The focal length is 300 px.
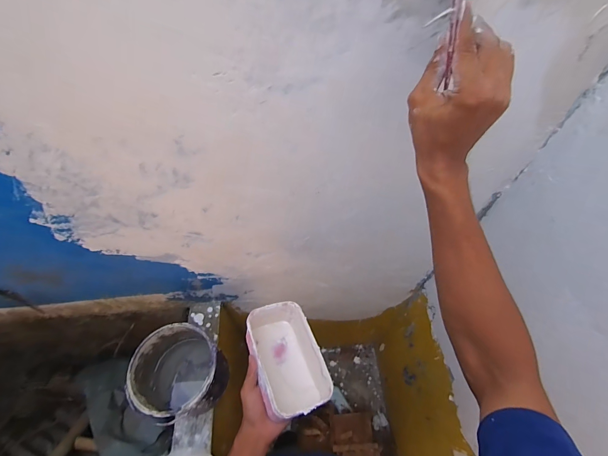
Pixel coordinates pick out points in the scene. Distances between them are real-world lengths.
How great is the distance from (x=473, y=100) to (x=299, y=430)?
1.524m

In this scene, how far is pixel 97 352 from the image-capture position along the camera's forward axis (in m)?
1.171

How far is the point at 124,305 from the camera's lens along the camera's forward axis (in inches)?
35.15

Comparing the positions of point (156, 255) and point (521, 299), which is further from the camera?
point (156, 255)

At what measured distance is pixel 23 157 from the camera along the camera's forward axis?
1.401 ft

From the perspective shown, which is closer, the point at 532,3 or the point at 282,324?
the point at 532,3

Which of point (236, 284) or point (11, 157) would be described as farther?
point (236, 284)

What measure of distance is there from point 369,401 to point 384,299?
71.8 centimetres

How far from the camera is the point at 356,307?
1072mm

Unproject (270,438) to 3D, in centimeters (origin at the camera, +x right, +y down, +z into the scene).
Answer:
(-5.5, 34.4, 49.4)

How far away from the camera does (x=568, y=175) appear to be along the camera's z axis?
449 millimetres

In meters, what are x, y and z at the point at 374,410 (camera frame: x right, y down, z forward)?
(0.334, 0.864, 1.433)

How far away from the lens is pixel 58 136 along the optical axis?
1.358ft

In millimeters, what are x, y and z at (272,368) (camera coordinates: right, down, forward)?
(-59, 264, 569)

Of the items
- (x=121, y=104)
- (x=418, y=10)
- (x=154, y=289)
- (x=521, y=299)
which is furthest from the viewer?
(x=154, y=289)

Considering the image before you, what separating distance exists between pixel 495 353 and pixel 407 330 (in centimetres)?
86.6

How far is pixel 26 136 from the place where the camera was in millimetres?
405

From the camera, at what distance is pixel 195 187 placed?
0.509m

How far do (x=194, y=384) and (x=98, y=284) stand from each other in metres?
0.359

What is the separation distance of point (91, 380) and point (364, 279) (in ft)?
3.476

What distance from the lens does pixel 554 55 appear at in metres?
0.362

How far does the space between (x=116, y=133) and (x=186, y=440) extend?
0.724m

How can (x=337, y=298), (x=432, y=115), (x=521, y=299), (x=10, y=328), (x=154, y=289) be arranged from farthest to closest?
(x=10, y=328) > (x=337, y=298) > (x=154, y=289) > (x=521, y=299) > (x=432, y=115)
